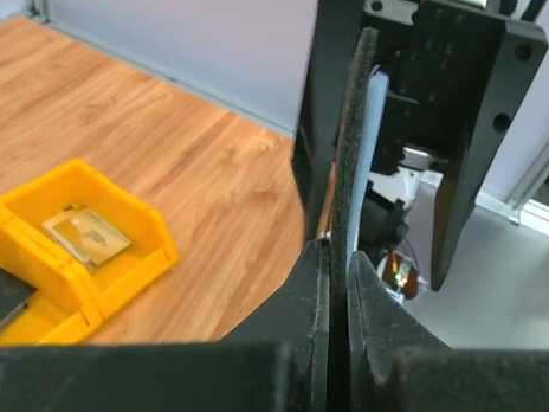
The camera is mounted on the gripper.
How far away from the viewer does the holder at (354,160) sit? Use m.
=> 0.14
From the camera's point of view, which is nearer: pixel (194,36) or pixel (251,208)?
=> pixel (251,208)
Find the real distance, not the image one, between the holder at (354,160) and pixel (441,145). Use m.
=> 0.14
From where this photo was taken, how far away is pixel (441,145)? Use m.
=> 0.26
How far away from the viewer does pixel (284,322) sit? Use m.
=> 0.09
does pixel (1,102) exceed 0.6 meters in distance from the camera
Yes or no?
=> Yes
Looking at this photo, is pixel (324,313) farther from the camera than pixel (457,256)? Yes or no?
=> No
